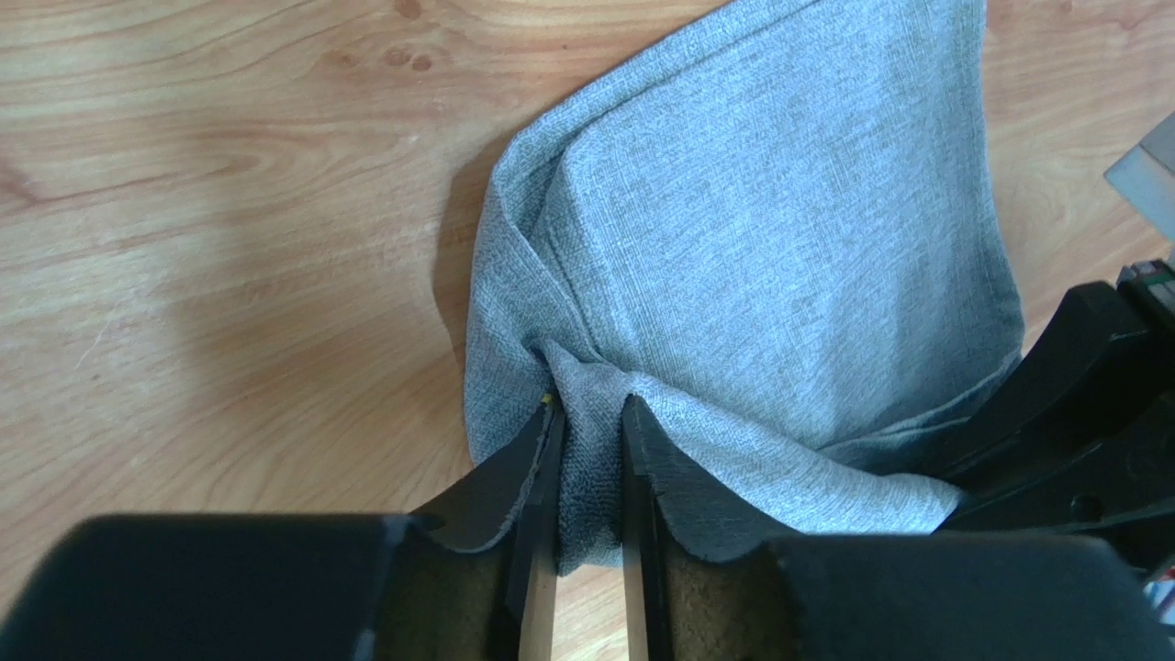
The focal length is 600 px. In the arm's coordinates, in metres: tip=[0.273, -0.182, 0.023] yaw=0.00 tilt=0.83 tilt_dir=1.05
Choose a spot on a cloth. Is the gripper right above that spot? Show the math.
Cloth: pixel (740, 260)
Spot straight below the gripper: (564, 396)
Error right in the image ~ 0.059 m
Error up in the image ~ 0.037 m
Image right, in the arm's axes = (cos(yaw), sin(yaw)) = (cos(0.00), sin(0.00)) = (1.000, 0.000)
Image up, in the arm's axes = (-sin(yaw), cos(yaw)) = (0.000, 1.000)
Move = error right * image right + error up * image up = 0.059 * (1.000, 0.000) + 0.037 * (0.000, 1.000) = (0.059, 0.037) m
Target = tip + move = (0.273, -0.182) + (0.059, 0.037) = (0.332, -0.145) m
Distance to move = sqrt(0.059**2 + 0.037**2) = 0.070 m
Lined up (within 0.02 m)? 0.070 >= 0.02, so no
